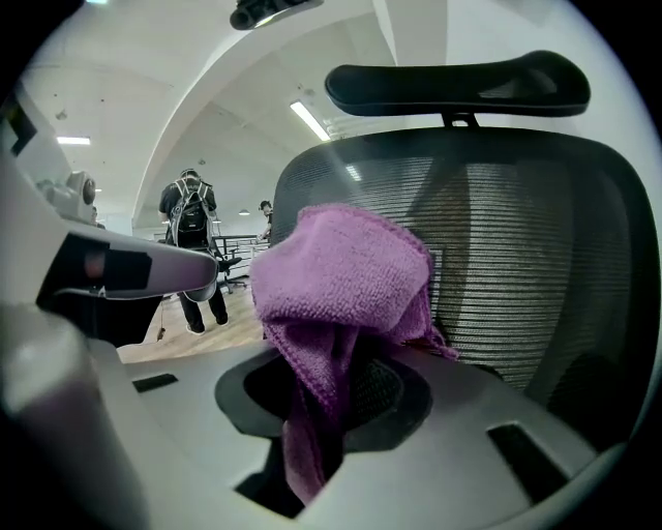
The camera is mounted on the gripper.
> What's the z-distance of the point at (x=235, y=329) from the camera?
around 54.4 in
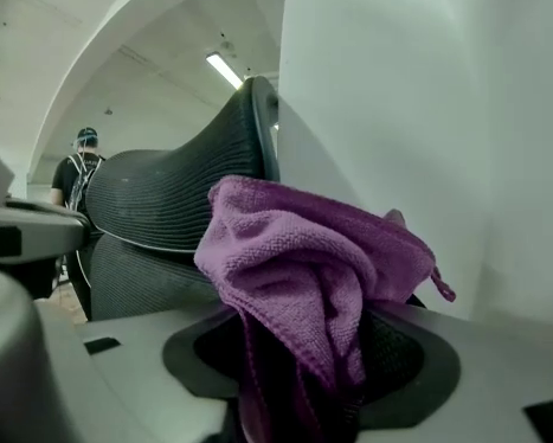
> What's the z-distance of the purple cloth at pixel (x=304, y=270) from the camera?
around 2.8 in
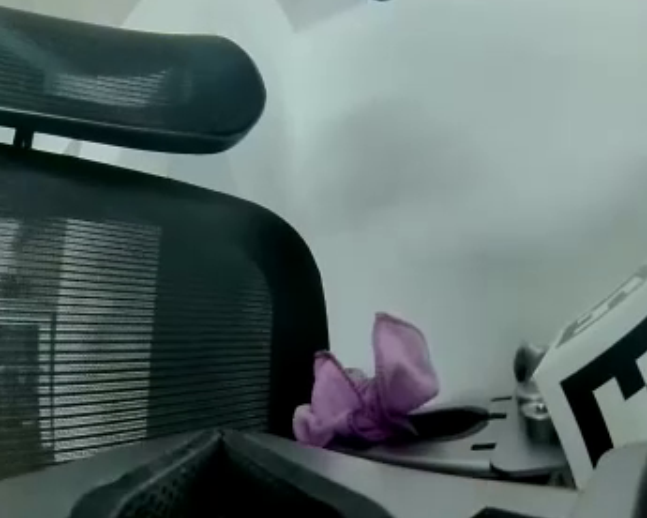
> What's the z-distance of the point at (x=357, y=419) from the camera?
around 5.5 in
